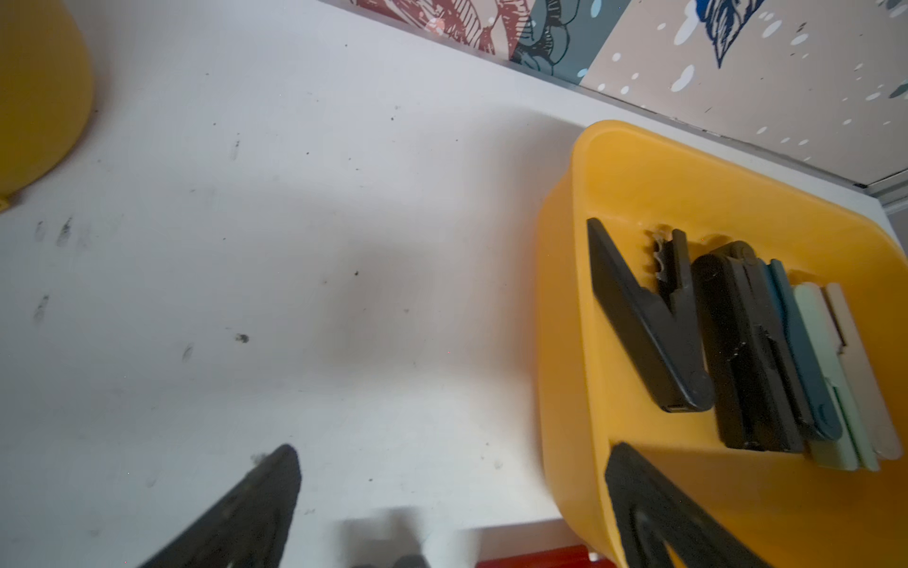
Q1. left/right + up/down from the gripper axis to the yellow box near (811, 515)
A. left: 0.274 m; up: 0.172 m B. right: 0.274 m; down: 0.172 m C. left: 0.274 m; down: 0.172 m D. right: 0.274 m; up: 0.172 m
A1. B

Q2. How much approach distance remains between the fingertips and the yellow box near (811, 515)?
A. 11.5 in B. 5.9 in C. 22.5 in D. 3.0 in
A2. D

